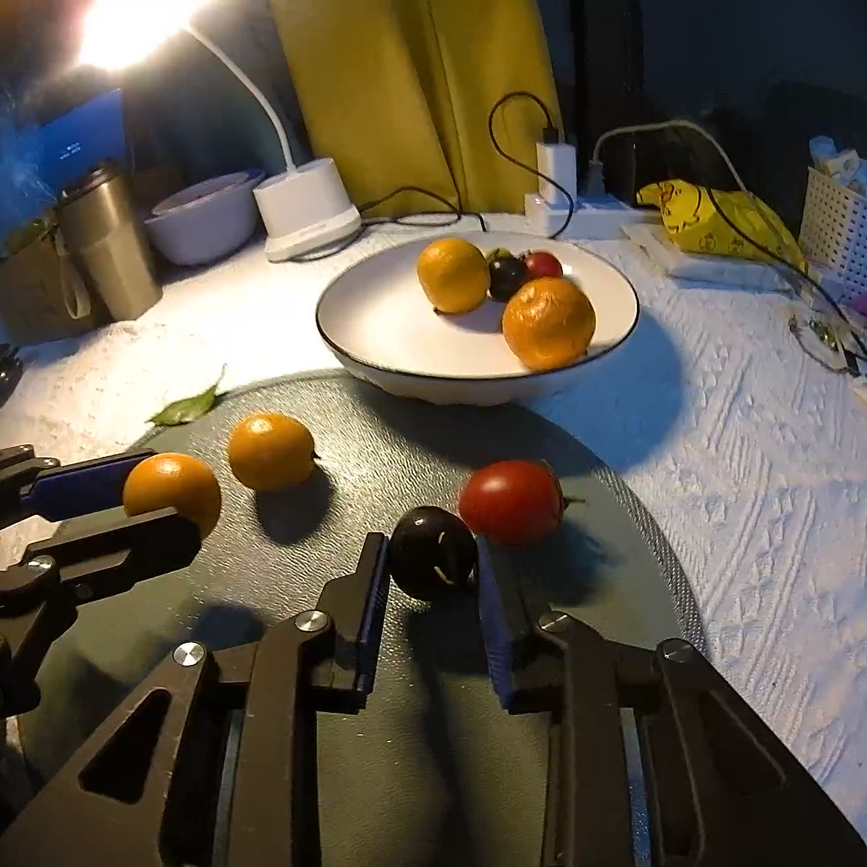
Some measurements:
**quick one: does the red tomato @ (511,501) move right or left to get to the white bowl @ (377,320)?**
left

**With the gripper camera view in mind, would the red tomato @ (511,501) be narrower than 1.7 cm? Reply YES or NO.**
NO

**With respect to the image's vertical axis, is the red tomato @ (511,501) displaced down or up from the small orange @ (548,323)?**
down

